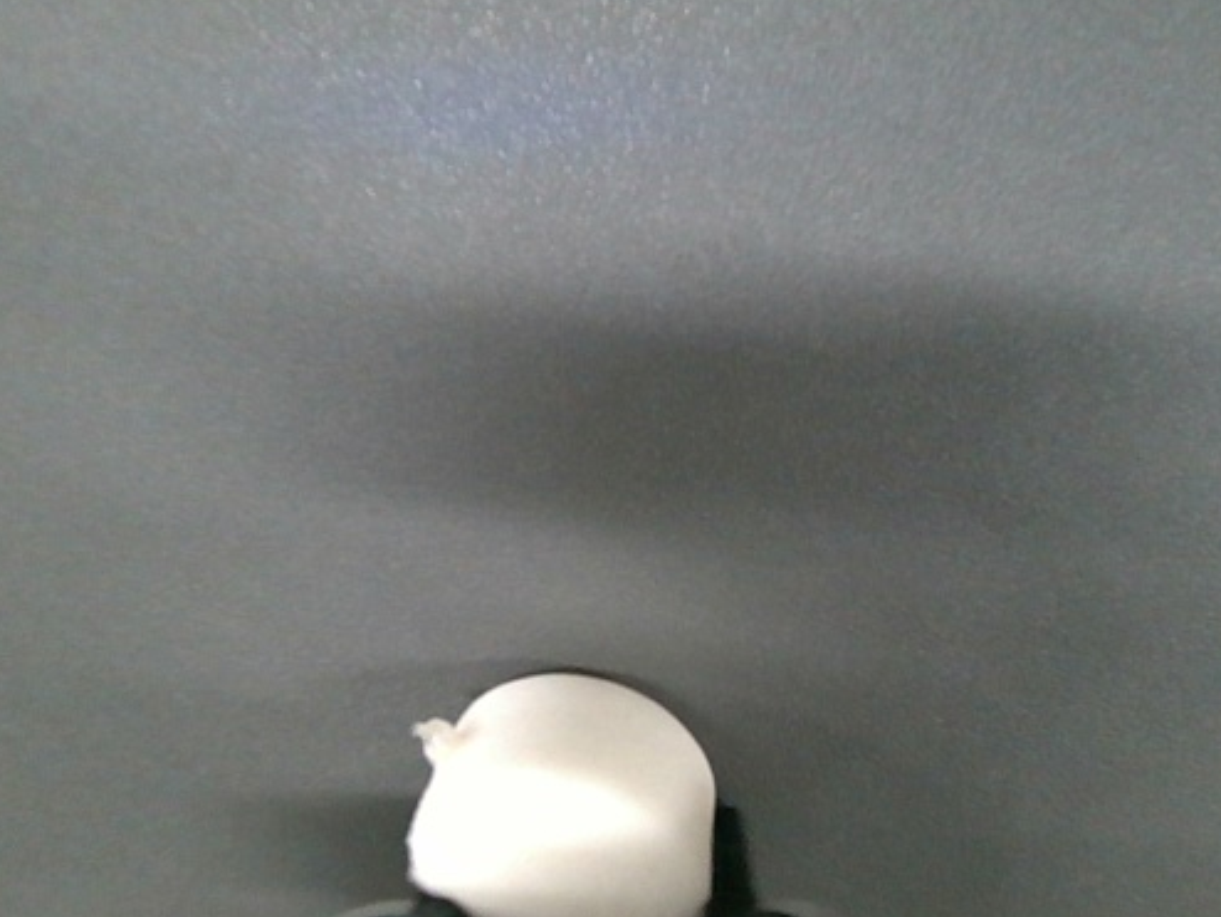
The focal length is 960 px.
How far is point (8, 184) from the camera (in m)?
0.128
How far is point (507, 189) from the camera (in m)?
0.126
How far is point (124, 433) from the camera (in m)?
0.138
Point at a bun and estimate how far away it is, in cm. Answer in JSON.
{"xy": [569, 804], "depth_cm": 12.6}
